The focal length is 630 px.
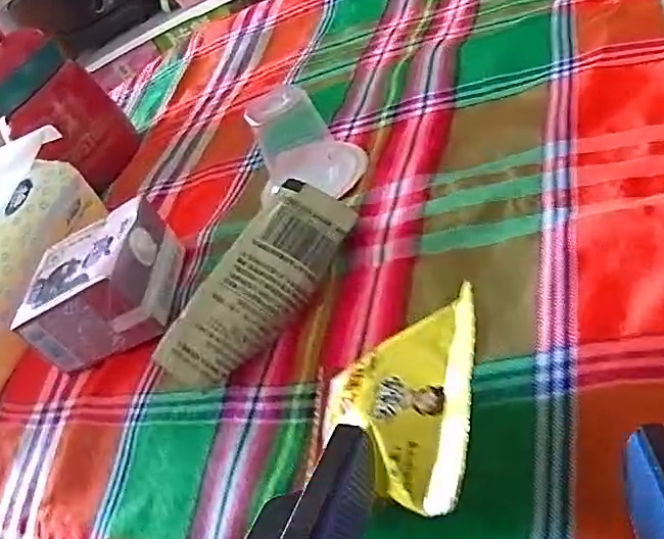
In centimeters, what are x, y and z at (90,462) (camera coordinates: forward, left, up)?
(22.9, 9.9, -7.3)

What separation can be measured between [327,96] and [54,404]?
203 millimetres

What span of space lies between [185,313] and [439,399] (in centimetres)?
10.5

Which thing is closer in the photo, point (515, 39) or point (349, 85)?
point (515, 39)

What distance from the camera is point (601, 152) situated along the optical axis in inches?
7.43

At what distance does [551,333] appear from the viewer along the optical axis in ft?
0.516

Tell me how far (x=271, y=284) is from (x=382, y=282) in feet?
0.122

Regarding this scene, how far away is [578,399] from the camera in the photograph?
14.1cm

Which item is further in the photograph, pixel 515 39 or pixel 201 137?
pixel 201 137

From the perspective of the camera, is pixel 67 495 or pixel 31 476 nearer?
pixel 67 495

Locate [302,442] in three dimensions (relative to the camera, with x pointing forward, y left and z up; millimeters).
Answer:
(182, 10, -51)

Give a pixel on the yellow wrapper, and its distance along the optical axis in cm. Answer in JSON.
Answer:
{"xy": [418, 406], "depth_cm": 13.7}

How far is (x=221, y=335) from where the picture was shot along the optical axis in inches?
8.10

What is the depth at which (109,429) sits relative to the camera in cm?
23.6

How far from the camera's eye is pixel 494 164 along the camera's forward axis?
21.2cm

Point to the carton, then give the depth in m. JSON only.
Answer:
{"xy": [101, 299], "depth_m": 0.239}

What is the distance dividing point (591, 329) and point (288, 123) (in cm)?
14.2

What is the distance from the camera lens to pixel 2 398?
30.6 centimetres

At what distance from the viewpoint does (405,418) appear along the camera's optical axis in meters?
0.136
